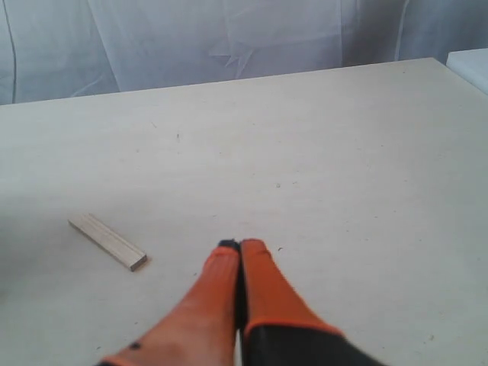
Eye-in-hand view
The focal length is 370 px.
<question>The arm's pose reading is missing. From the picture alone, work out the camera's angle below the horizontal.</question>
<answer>38 degrees</answer>
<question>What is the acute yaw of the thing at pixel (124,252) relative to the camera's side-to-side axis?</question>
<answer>39 degrees</answer>
